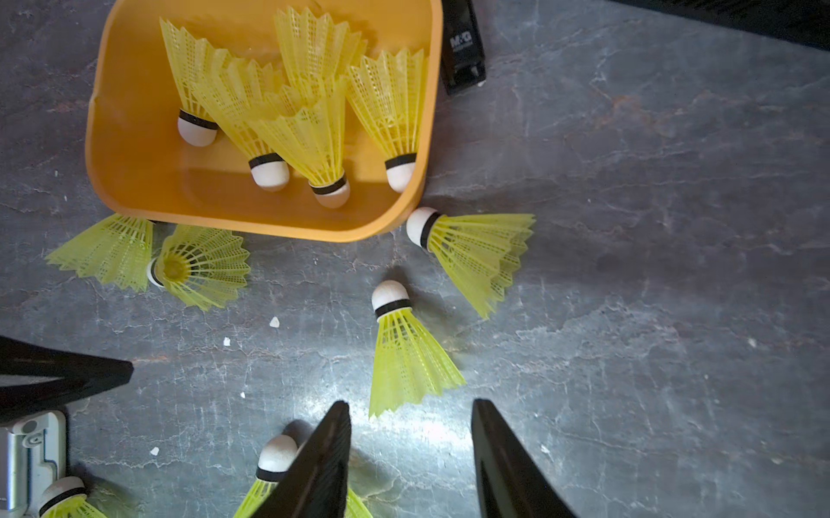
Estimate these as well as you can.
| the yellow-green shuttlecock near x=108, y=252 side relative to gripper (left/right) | left |
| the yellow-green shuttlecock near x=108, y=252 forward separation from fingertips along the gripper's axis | 141 mm |
